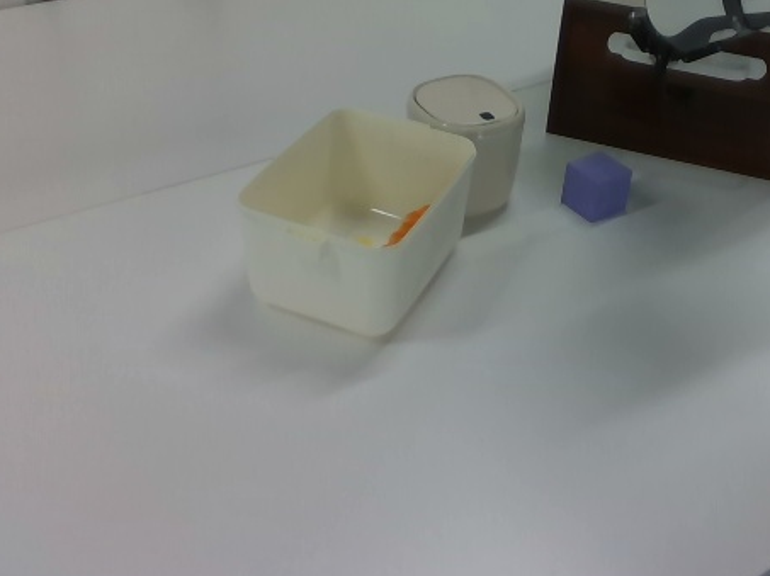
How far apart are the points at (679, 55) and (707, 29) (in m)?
0.303
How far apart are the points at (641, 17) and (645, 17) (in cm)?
0.4
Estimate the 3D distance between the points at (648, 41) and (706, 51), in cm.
7.1
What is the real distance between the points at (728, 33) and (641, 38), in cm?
26.2
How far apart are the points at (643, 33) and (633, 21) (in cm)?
2.5
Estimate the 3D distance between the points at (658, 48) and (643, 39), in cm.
2.3
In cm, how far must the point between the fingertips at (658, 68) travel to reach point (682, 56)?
4.9
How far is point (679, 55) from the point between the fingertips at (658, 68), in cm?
5.6
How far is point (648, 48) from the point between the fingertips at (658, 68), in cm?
5.9
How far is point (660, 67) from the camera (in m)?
1.322
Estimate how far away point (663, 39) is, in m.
1.250
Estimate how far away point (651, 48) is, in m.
1.284
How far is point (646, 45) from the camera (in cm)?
127.2
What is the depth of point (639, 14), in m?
1.242
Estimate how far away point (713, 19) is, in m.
0.954
